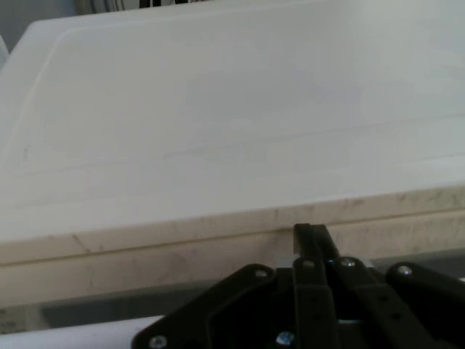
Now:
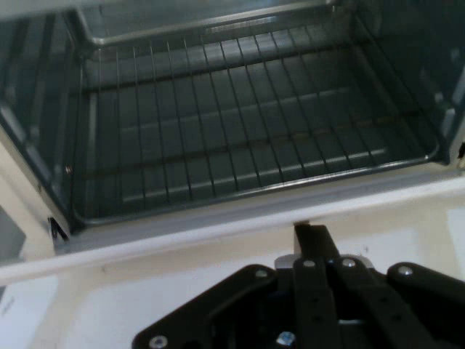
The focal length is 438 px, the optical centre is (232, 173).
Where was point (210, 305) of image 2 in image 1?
on the gripper
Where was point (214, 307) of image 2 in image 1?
on the gripper
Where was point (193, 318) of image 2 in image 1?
on the gripper
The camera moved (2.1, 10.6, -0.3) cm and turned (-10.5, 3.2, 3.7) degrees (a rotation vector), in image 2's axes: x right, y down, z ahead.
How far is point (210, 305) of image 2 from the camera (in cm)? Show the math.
Same point in image 1: it moves with the camera, so can't triangulate
Depth ≈ 11.8 cm
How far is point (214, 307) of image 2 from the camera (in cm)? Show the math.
Same point in image 1: it moves with the camera, so can't triangulate
Depth ≈ 11.7 cm
